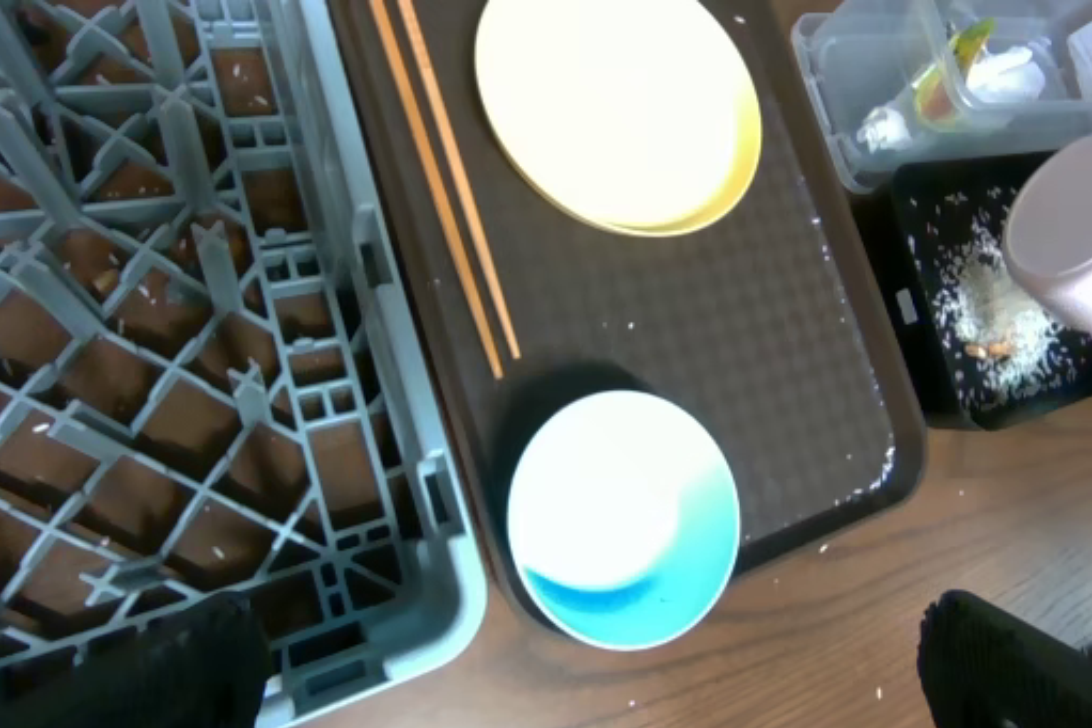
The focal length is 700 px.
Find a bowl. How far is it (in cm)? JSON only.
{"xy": [625, 504], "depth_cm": 36.9}
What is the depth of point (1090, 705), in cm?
6.4
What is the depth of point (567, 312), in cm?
38.5
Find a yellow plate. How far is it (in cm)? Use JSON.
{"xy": [618, 97], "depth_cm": 42.5}
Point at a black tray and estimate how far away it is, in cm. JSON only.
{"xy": [943, 195], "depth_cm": 48.1}
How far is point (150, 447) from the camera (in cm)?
29.4
